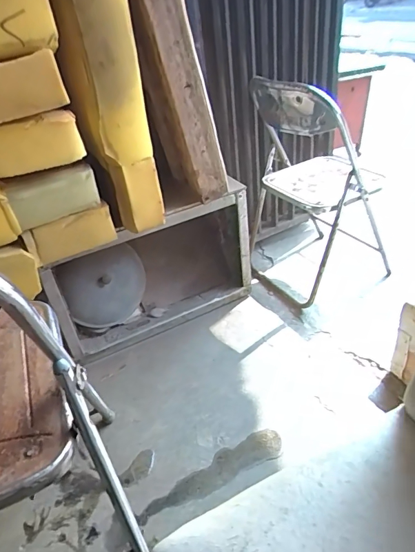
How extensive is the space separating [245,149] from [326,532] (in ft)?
4.898

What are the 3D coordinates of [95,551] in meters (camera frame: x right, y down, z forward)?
(-0.226, 0.557, 0.816)

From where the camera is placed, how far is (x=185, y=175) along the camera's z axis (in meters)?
1.162

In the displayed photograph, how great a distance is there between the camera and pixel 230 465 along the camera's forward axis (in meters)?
0.940

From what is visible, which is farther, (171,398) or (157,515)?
(171,398)

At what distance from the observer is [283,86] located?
127.0 cm

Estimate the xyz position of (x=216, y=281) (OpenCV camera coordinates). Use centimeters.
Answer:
(3.0, 1.8, 140.2)

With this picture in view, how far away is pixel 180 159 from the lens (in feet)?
3.696

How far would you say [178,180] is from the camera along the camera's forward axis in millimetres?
1211

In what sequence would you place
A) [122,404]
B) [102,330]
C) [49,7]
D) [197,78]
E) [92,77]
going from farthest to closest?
[102,330] > [122,404] > [197,78] > [92,77] > [49,7]

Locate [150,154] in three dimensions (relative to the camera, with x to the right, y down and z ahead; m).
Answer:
(-0.134, -0.287, 0.955)

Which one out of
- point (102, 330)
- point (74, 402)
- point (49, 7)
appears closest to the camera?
point (74, 402)

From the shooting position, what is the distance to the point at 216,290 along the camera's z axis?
1.397 metres

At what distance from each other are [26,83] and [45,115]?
64mm

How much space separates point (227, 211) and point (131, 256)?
13.12 inches

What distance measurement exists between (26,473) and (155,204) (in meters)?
0.687

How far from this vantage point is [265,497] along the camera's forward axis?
57.9 cm

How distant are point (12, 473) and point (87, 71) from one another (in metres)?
0.719

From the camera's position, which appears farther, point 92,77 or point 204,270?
point 204,270

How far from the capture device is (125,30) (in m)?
0.793

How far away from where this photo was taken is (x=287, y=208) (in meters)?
2.045

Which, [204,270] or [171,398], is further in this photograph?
[204,270]

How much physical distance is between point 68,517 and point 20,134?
0.806 metres
